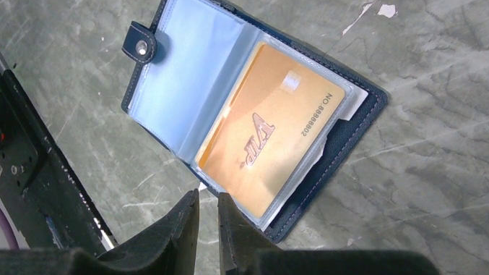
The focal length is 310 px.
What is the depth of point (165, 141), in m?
0.219
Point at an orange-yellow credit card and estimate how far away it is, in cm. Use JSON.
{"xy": [282, 102], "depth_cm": 17.0}
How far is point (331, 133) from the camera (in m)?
0.165
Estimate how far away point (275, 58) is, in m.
0.170
